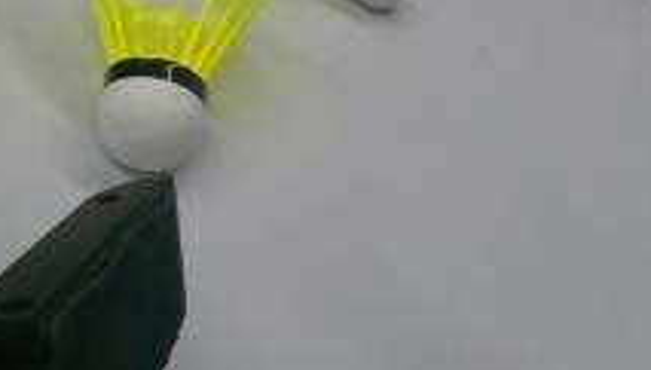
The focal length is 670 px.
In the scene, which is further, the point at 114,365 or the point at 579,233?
the point at 579,233

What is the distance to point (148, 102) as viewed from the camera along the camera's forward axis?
16.5cm

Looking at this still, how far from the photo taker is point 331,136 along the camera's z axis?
0.214m

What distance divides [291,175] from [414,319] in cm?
5.6

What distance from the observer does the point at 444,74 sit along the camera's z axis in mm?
258

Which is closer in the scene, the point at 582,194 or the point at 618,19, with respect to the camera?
the point at 582,194

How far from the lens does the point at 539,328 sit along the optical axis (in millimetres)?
182

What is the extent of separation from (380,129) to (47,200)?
105mm

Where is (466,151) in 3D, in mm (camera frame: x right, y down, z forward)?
(49, -12, 229)

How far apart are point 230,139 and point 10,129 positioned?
5.8 cm

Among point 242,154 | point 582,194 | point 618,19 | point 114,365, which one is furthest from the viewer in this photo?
point 618,19

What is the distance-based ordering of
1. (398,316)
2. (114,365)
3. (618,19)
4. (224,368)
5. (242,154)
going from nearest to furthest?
(114,365) → (224,368) → (398,316) → (242,154) → (618,19)

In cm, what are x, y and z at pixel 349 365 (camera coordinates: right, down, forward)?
(0.6, 4.3, 15.9)

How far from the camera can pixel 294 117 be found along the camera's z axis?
0.216m

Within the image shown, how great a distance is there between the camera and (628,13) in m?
0.356

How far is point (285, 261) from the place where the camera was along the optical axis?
0.175m

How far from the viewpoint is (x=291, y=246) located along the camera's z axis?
0.588 ft

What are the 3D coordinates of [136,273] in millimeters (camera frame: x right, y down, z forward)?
(-23, 11, 83)

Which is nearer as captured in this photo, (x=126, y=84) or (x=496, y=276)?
(x=126, y=84)

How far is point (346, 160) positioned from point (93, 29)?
3.61 inches

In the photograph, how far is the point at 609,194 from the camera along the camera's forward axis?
234 mm

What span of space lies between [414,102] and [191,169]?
0.294 feet

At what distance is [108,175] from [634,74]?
0.244 metres
